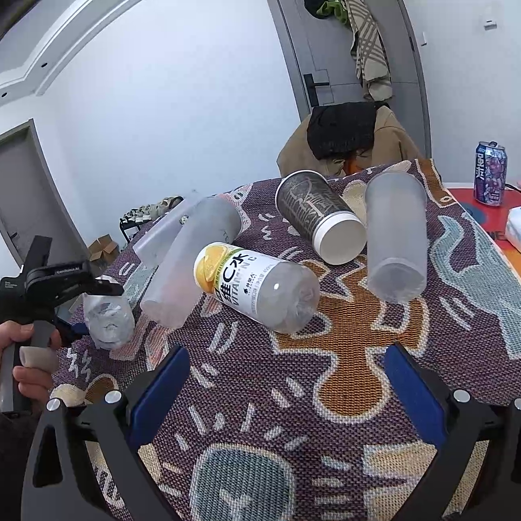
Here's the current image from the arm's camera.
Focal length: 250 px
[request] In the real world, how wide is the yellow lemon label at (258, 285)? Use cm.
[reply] The width of the yellow lemon label at (258, 285) is 6 centimetres.
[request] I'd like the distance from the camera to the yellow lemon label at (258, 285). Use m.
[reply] The distance from the camera to the yellow lemon label at (258, 285) is 0.20 metres.
